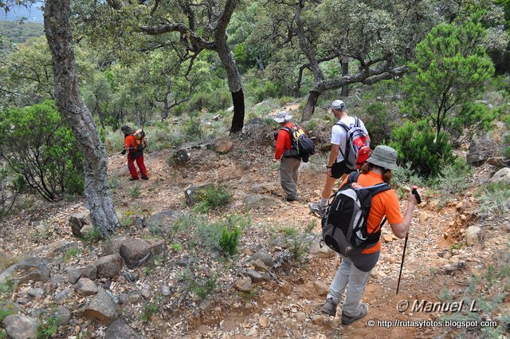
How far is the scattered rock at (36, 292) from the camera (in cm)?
376.6
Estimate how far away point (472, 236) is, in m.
4.645
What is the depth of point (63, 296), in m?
3.740
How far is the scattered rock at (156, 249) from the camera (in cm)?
434.8
